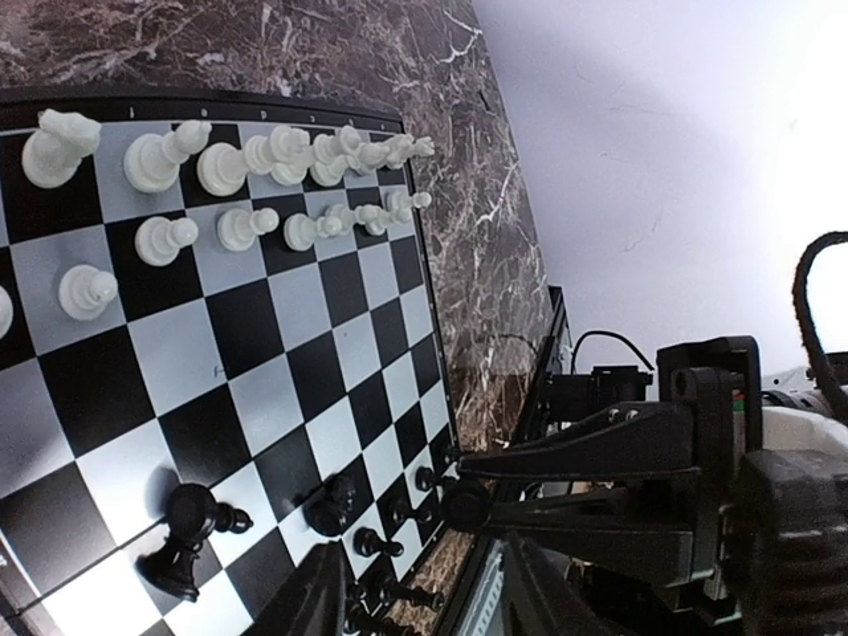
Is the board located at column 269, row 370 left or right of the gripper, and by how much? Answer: Left: 5.9 cm.
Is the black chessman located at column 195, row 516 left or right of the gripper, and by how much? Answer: Left: 7.1 cm.
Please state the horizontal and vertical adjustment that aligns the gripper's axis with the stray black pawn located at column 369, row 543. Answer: Left: 2.5 cm / down: 10.1 cm.
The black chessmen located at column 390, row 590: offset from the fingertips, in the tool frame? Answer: Left: 1.5 cm / down: 13.5 cm / forward: 7.6 cm.
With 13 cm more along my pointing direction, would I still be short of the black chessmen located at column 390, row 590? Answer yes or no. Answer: No.
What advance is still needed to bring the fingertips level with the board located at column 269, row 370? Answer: Around 8.7 cm.
